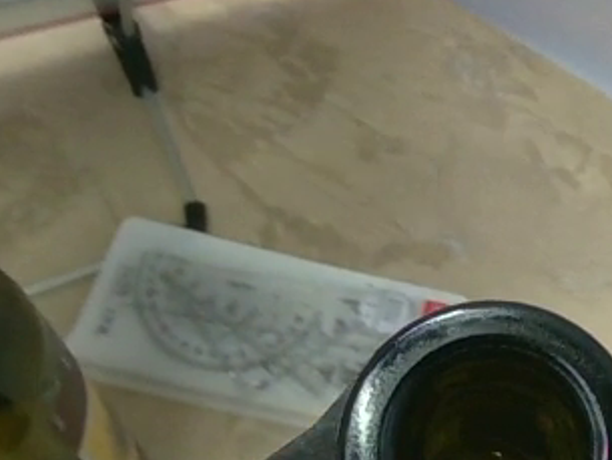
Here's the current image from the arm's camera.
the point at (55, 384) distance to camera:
0.236 metres
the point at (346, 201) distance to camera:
0.461 metres
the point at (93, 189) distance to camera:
0.473 metres
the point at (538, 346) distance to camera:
0.096 metres
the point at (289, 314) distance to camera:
0.424 metres
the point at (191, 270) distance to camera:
0.437 metres
